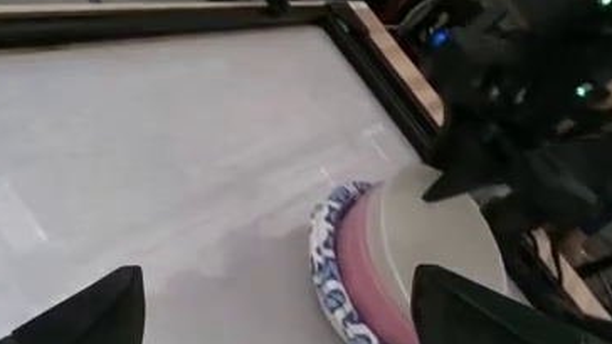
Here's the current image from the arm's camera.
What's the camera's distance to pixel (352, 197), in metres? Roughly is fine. About 0.50 metres from the camera.
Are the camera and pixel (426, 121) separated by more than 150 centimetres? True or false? False
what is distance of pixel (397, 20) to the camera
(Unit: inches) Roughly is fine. 119 inches from the camera.
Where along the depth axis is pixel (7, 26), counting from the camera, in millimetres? About 404 millimetres from the camera.
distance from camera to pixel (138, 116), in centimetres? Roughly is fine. I'd estimate 47 centimetres.
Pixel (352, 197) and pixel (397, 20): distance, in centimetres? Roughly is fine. Around 269 centimetres, point to point.
